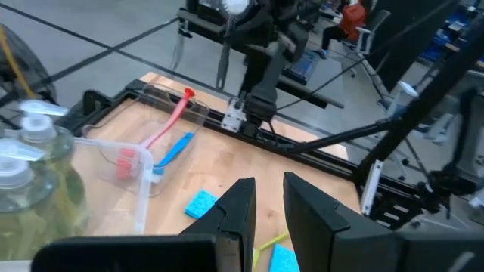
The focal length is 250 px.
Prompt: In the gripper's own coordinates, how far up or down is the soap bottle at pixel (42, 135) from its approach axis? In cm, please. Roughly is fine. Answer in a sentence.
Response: The up/down move of the end effector in its own frame that lines it up with the soap bottle at pixel (42, 135) is 3 cm down.

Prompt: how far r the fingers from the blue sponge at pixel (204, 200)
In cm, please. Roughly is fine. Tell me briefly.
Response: About 42 cm from the blue sponge at pixel (204, 200).

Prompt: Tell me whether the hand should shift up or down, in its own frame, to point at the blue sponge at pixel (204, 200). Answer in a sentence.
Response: To aim directly at the blue sponge at pixel (204, 200), the end effector must shift, in its own frame, down.

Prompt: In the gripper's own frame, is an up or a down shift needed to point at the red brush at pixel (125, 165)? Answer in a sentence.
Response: In the tool frame, the vertical direction toward the red brush at pixel (125, 165) is down.

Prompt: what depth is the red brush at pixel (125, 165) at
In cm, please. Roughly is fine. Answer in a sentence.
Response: The depth is 41 cm.

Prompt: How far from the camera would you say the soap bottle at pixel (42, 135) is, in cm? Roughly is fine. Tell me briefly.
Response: 27 cm.

